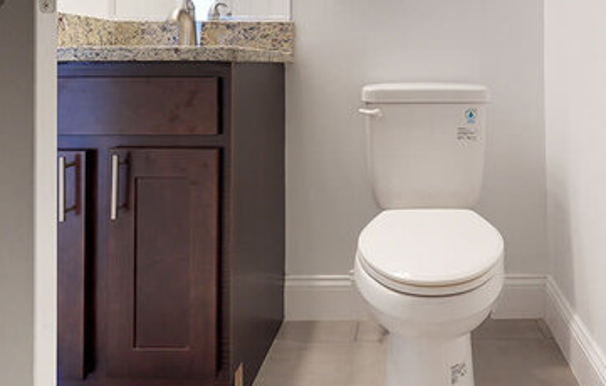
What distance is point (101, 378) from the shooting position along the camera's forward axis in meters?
1.71

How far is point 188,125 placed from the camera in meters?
1.66

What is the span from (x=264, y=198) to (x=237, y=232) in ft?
1.18

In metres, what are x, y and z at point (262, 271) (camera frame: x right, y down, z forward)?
(-0.12, 0.23, 2.07)

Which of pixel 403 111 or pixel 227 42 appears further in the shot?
pixel 227 42

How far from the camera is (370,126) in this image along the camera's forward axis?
2046 millimetres

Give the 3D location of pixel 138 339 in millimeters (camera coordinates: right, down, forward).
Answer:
(-389, 352, 1699)

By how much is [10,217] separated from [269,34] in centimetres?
183

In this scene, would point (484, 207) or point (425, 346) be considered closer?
point (425, 346)

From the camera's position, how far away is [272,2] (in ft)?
7.82

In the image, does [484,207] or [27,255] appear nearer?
[27,255]

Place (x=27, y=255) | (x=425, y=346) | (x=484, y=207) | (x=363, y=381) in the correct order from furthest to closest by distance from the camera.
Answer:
(x=484, y=207) → (x=363, y=381) → (x=425, y=346) → (x=27, y=255)

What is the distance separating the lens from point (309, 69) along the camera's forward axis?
240 cm

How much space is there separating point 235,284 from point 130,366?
12.3 inches

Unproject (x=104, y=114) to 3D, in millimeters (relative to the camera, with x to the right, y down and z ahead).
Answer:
(-458, -182, 1676)

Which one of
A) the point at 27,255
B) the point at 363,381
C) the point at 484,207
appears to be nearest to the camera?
the point at 27,255

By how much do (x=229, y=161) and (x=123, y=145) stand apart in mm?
247

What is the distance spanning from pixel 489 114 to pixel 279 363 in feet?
3.57

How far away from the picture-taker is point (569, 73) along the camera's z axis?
195 cm

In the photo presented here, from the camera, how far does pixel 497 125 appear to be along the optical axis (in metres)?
2.33

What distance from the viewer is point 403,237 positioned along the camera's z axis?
5.17ft

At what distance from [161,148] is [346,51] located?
94 cm

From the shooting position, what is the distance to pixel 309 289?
245 cm
